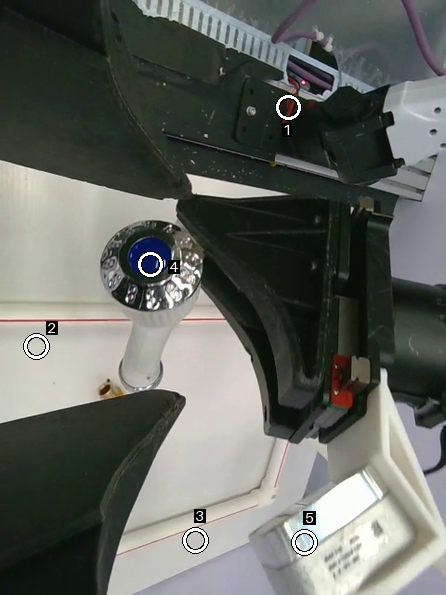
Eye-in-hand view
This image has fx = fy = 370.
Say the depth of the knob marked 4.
129 mm.
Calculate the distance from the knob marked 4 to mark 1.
398 mm.
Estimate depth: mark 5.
105 mm.
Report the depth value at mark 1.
441 mm.
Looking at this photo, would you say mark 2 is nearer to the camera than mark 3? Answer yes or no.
Yes.
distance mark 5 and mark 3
671 mm.
